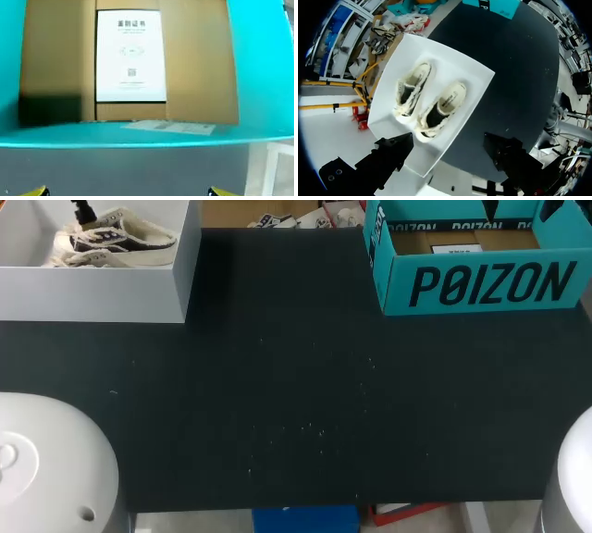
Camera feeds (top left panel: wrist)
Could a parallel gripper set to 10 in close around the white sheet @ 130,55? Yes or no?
Yes.

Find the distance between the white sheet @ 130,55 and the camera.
Looks like 34.4 cm.

